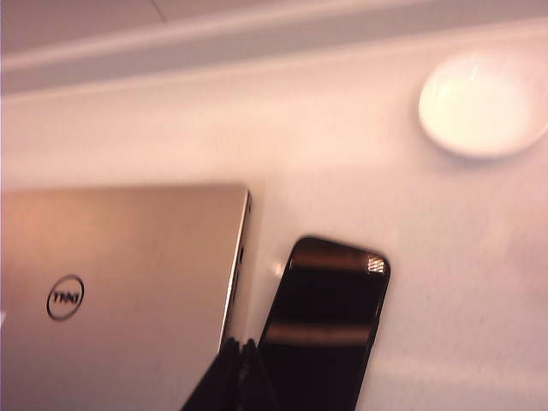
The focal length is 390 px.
### Looking at this photo, what's the depth of the white round dish seen at (484, 103) (m)?
0.328 m.

### How far from the camera would you say the spot at (192, 253) is (m)?
0.338 m from the camera.

### Order the spot at (400, 189) and the spot at (191, 95) by distance to the camera: which is closest?
The spot at (400, 189).

